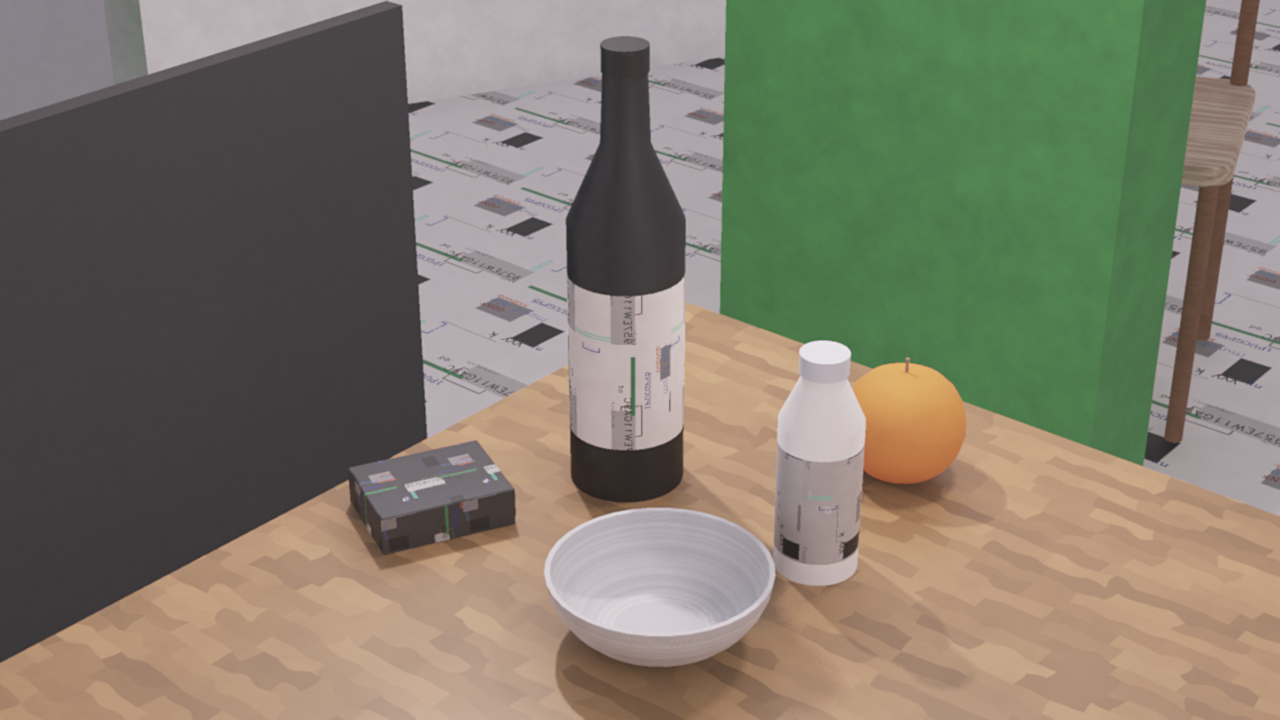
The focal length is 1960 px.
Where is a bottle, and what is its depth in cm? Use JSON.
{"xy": [819, 471], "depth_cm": 116.7}
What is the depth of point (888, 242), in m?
2.550
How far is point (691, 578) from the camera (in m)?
1.191
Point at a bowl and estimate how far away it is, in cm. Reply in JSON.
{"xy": [659, 584], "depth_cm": 119.2}
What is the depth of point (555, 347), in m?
3.362
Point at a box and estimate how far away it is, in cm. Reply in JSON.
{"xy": [431, 496], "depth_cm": 124.6}
